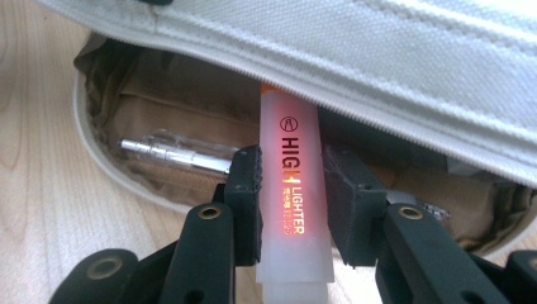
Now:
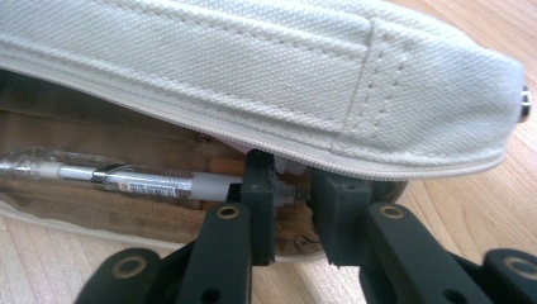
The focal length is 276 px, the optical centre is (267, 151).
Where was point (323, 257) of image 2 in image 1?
hidden
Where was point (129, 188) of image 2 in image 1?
hidden
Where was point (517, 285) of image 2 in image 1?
on the gripper
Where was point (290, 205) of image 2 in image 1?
hidden
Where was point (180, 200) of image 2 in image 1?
hidden
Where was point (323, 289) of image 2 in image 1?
out of view
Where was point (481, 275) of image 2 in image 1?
on the gripper
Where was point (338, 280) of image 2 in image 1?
out of view
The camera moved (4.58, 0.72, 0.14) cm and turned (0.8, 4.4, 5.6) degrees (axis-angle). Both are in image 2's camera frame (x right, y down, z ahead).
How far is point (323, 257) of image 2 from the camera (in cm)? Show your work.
In image 1: hidden, so can't triangulate
Depth by eye ≈ 11.2 cm
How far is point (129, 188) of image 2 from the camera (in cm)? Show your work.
In image 1: hidden, so can't triangulate
Depth by eye ≈ 10.2 cm
